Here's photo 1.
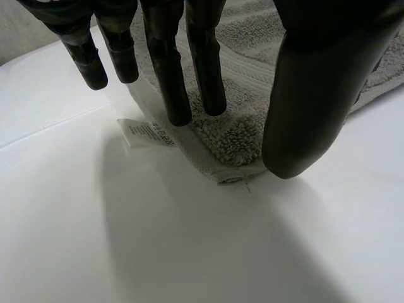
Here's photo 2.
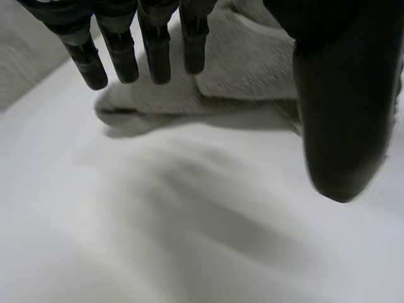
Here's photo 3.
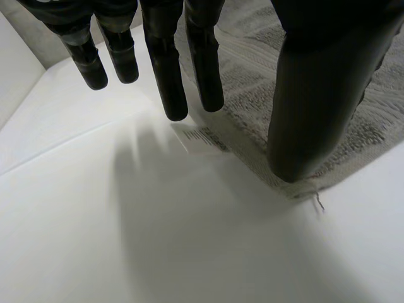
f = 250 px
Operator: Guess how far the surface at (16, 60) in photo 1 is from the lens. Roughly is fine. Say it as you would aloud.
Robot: six hundred nine millimetres
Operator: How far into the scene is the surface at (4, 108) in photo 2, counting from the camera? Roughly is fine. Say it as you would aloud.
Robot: five hundred eighty-six millimetres
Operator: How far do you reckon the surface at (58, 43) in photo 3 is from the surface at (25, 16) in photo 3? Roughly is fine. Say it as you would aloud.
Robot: eighty-five millimetres
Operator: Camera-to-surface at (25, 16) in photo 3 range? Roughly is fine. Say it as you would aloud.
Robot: six hundred seventeen millimetres
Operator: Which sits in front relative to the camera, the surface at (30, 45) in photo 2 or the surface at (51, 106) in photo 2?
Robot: the surface at (51, 106) in photo 2
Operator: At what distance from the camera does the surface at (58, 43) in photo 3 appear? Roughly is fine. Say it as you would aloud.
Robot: six hundred sixty-five millimetres
